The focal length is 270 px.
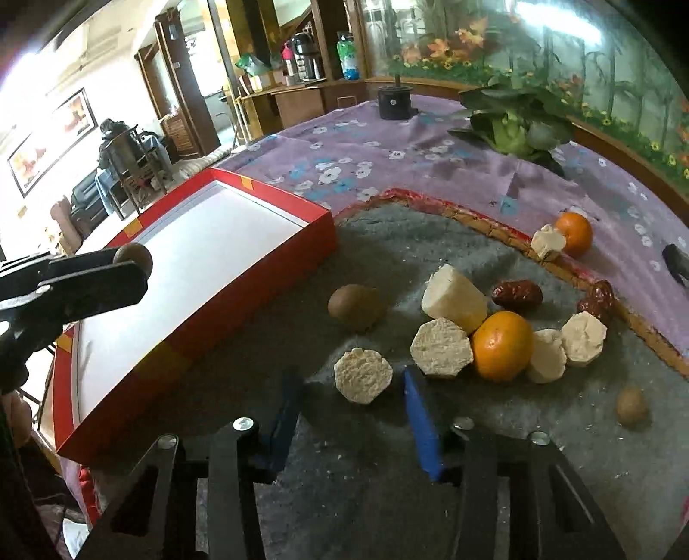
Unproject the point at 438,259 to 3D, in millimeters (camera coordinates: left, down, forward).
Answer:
(-58, -30, 160)

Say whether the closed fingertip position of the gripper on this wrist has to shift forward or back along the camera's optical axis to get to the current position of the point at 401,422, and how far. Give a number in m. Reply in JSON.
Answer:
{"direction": "back", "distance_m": 0.020}

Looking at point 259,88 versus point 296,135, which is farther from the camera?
point 259,88

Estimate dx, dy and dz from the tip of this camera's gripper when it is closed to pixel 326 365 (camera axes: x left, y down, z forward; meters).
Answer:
(0.012, -0.007, 0.000)

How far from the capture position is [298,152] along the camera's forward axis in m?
0.321

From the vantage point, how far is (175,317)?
15.9cm

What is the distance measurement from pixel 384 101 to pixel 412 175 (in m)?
0.255

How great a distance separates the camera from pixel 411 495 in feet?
0.292

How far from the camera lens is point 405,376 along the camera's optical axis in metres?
0.111

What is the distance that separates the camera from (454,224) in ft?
0.568

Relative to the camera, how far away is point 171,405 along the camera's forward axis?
0.401ft

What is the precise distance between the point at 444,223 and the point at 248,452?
0.179 metres

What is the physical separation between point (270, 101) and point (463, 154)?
6.853 ft

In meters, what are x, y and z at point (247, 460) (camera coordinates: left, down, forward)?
(0.030, 0.046, 0.066)

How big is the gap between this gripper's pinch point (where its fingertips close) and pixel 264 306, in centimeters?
6.8

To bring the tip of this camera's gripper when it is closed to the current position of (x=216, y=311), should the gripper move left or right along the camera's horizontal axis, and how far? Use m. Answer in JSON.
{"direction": "left", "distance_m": 0.071}

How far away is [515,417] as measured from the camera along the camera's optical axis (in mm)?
100

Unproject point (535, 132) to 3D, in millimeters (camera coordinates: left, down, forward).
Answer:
(-207, -191, 190)

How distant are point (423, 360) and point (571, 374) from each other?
9.2 centimetres

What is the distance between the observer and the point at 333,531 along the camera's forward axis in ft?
0.271

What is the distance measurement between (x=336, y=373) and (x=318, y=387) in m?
0.016

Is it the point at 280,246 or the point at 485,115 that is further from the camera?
the point at 485,115

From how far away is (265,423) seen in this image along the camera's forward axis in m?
0.078

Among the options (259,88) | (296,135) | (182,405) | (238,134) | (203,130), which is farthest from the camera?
(203,130)

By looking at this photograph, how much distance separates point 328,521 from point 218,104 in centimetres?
483.7

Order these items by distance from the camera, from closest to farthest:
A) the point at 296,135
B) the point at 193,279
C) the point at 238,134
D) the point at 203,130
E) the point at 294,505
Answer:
the point at 294,505 → the point at 193,279 → the point at 296,135 → the point at 238,134 → the point at 203,130
